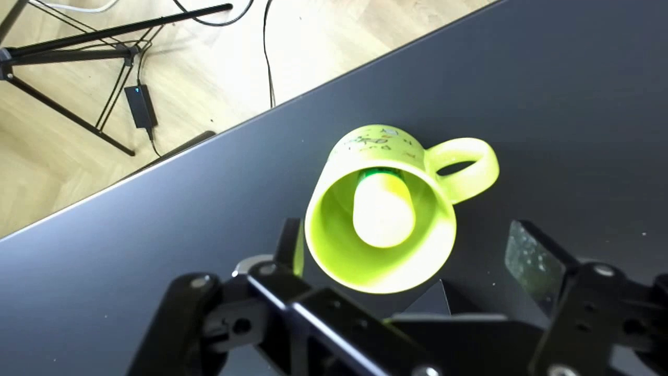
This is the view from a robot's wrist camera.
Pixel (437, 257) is 9.5 cm above the table.
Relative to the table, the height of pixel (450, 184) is 8.6 cm.
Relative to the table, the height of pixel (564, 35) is 0.0 cm.
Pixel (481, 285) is 0.0 cm above the table.
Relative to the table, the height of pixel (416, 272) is 9.5 cm.
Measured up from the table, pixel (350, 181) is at 2.4 cm.
